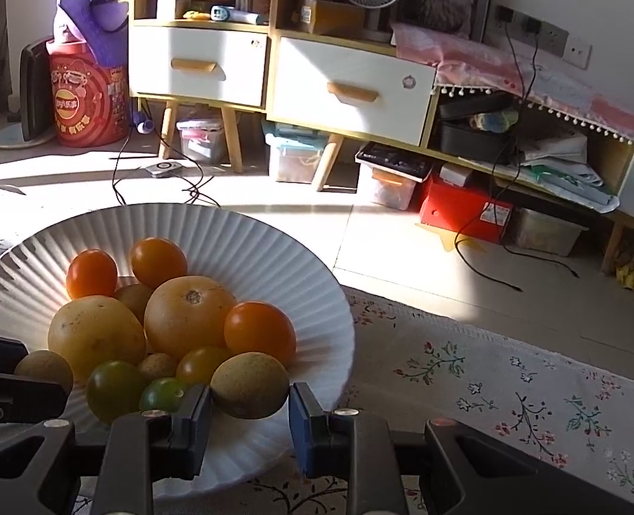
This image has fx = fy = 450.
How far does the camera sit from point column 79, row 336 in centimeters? That's 18.1 centimetres.
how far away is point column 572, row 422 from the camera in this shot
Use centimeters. It's 24.2 centimetres away.
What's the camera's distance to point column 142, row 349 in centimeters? It's 19.9 centimetres away.
